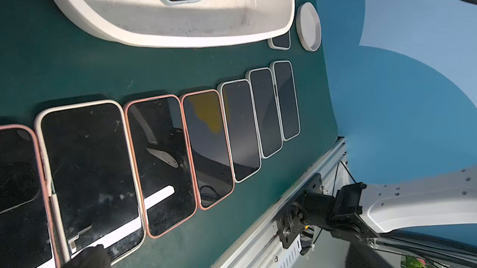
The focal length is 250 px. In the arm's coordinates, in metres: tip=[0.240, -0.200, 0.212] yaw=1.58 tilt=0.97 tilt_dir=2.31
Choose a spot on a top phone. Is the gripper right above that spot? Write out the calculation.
Top phone: at (82, 133)
Going straight down, the gripper lands at: (71, 178)
Gap right in the image ≈ 0.006 m
Gap up in the image ≈ 0.038 m
Image right, in the arm's axes = (cos(yaw), sin(yaw)) = (cos(1.58), sin(1.58)) = (-0.009, 1.000)
Image up, in the arm's axes = (-sin(yaw), cos(yaw)) = (-1.000, -0.009)
Move = gap right × image right + gap up × image up = 0.006 × (-0.009, 1.000) + 0.038 × (-1.000, -0.009) = (-0.038, 0.006) m
Target = tip + move = (0.240, -0.200) + (-0.038, 0.006) = (0.202, -0.194) m
Length of the move = √((-0.038)² + 0.006²) = 0.038 m
Lined up (within 0.02 m)? 0.038 ≥ 0.02, so no
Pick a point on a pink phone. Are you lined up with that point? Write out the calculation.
Pink phone: at (154, 116)
Going straight down, the gripper lands at: (71, 178)
Gap right in the image ≈ 0.082 m
Gap up in the image ≈ 0.055 m
Image right, in the arm's axes = (cos(yaw), sin(yaw)) = (cos(1.58), sin(1.58)) = (-0.009, 1.000)
Image up, in the arm's axes = (-sin(yaw), cos(yaw)) = (-1.000, -0.009)
Move = gap right × image right + gap up × image up = 0.082 × (-0.009, 1.000) + 0.055 × (-1.000, -0.009) = (-0.056, 0.082) m
Target = tip + move = (0.240, -0.200) + (-0.056, 0.082) = (0.184, -0.118) m
Length of the move = √((-0.056)² + 0.082²) = 0.099 m
Lined up (within 0.02 m)? 0.099 ≥ 0.02, so no
